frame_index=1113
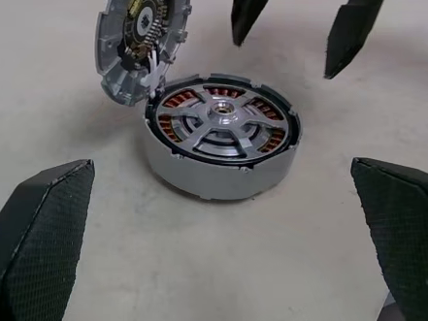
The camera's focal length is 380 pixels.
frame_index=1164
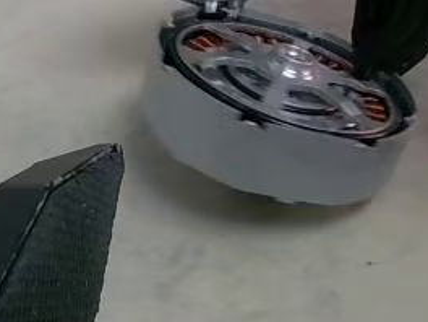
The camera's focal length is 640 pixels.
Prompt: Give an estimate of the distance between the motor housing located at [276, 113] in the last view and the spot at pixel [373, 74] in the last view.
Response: 0.059m

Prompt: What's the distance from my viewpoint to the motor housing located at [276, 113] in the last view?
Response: 0.191m

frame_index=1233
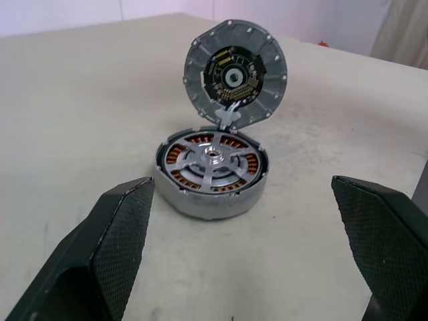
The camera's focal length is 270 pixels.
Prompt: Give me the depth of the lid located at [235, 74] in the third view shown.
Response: 0.230m

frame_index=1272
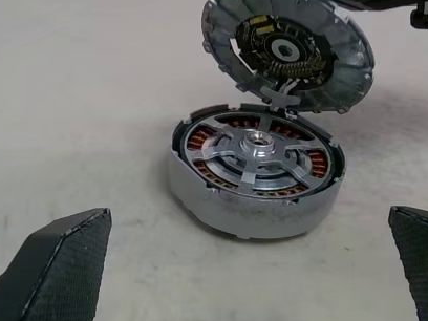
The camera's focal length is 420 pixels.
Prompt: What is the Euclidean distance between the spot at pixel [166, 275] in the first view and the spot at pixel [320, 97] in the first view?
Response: 0.189m

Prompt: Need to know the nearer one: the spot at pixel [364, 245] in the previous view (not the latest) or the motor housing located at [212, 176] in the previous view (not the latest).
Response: the spot at pixel [364, 245] in the previous view (not the latest)

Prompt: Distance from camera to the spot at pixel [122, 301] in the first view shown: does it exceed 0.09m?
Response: yep

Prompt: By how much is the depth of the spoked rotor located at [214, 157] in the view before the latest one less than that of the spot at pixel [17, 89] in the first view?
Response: 0.042m

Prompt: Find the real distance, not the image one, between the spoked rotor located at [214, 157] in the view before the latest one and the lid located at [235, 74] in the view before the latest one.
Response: 0.076m

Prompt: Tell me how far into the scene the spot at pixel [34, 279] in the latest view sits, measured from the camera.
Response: 0.064m

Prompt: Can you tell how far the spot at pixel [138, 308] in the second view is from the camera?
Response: 0.186m

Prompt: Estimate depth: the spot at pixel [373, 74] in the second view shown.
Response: 0.230m

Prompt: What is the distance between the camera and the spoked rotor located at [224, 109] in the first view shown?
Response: 0.229m

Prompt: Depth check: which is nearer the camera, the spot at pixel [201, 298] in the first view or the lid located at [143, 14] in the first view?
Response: the spot at pixel [201, 298] in the first view

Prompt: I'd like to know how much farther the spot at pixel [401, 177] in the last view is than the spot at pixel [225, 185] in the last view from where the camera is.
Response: 0.070m

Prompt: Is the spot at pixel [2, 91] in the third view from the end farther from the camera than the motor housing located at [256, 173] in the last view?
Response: yep

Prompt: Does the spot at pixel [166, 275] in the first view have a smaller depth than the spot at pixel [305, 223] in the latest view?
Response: yep

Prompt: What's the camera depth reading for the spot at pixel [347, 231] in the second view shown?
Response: 0.206m

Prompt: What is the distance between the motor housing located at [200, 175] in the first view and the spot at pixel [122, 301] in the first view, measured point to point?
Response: 0.071m

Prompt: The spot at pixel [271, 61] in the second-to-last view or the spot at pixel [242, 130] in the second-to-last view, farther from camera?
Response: the spot at pixel [242, 130] in the second-to-last view

